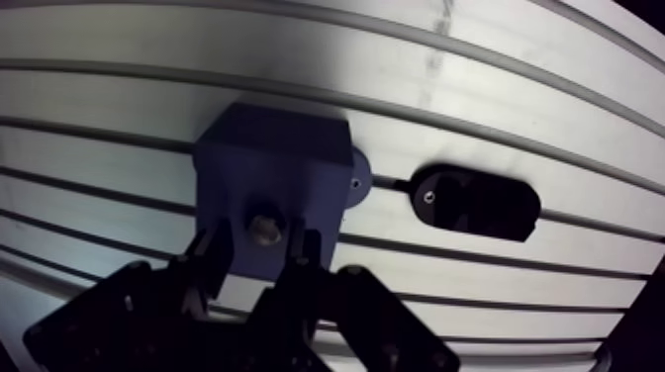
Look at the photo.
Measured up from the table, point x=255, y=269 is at 72mm.
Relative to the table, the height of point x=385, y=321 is 154mm.
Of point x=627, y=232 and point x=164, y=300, point x=164, y=300 is higher.
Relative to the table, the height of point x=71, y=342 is 173mm.
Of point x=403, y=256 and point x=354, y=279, point x=403, y=256 is lower.
